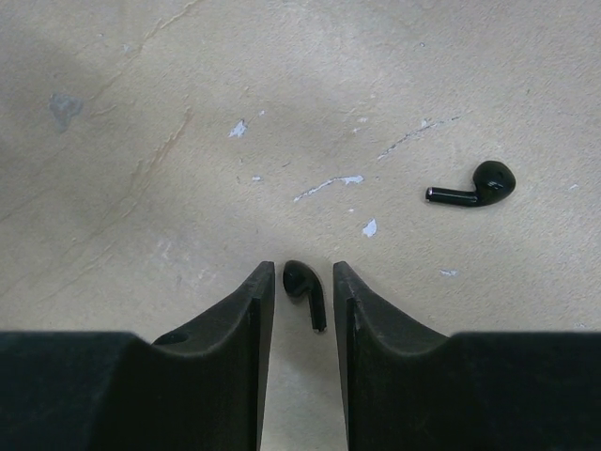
Input: Tell me the distance from the viewpoint to the point at (572,116). Give it in mm.
Output: ~144 mm
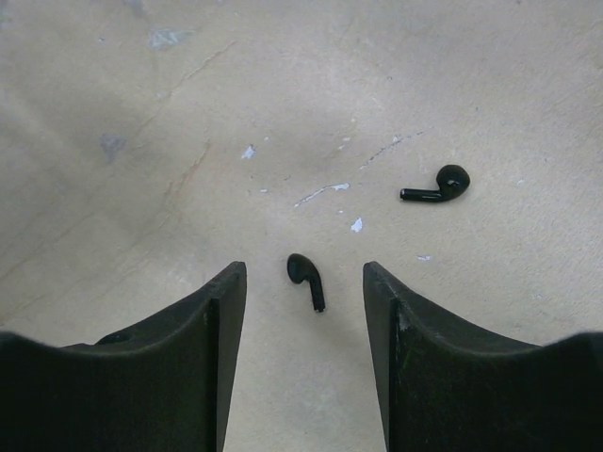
Input: Tell me the distance from the viewpoint to the point at (32,300). Give it in mm.
Output: ~223 mm
